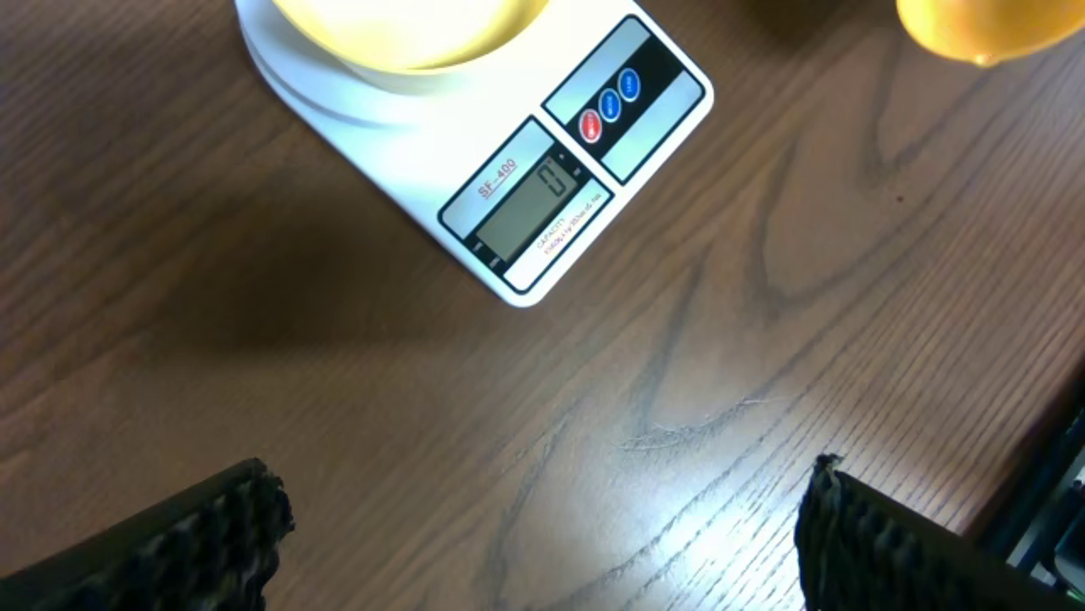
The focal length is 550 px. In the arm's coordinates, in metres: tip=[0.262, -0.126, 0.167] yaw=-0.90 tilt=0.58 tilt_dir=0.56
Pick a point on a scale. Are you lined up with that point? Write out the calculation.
Scale: pixel (514, 158)
Spot straight below the gripper: (518, 419)
Gap right in the picture: about -0.005 m
Gap up in the picture: about 0.123 m
Picture right, in the arm's axes = (cos(yaw), sin(yaw)) = (cos(-0.90), sin(-0.90)) = (0.622, -0.783)
Picture up, in the arm's axes = (-sin(yaw), cos(yaw)) = (0.783, 0.622)
Move = gap right * picture right + gap up * picture up = -0.005 * (0.622, -0.783) + 0.123 * (0.783, 0.622) = (0.093, 0.080) m
Goal = tip + move = (0.262, -0.126) + (0.093, 0.080) = (0.355, -0.046) m
Distance to move = sqrt(0.093^2 + 0.080^2) = 0.123 m
Lined up (within 0.02 m)? 0.123 >= 0.02, so no
